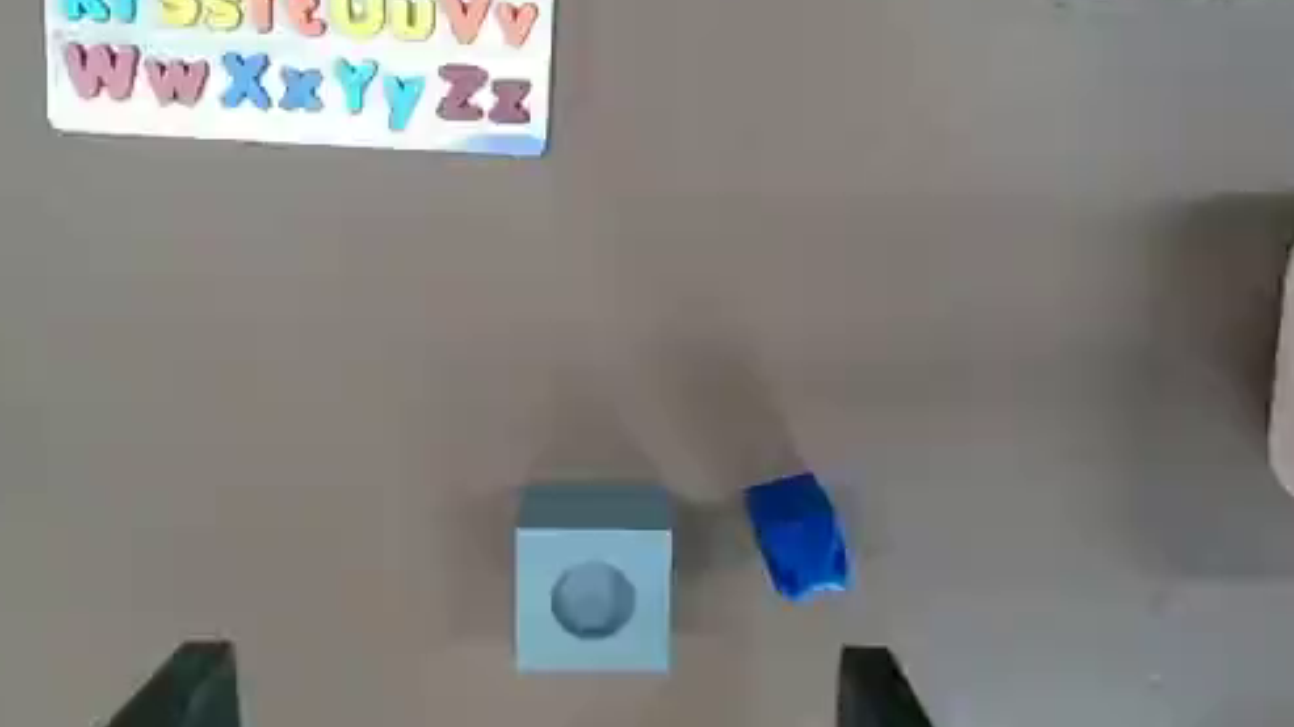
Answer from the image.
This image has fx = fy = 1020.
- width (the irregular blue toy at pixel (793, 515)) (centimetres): 4.6
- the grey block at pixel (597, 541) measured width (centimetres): 8.9
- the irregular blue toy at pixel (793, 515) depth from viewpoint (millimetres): 614
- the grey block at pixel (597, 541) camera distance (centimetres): 58.8
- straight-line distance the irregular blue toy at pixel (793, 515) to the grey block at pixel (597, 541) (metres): 0.122
